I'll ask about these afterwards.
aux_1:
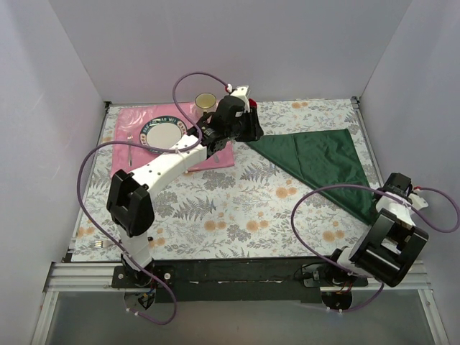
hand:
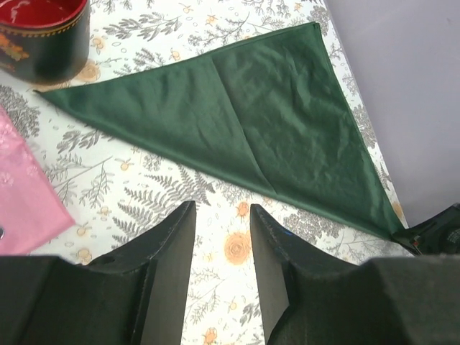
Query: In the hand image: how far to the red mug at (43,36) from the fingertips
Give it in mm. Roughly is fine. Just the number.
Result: 217
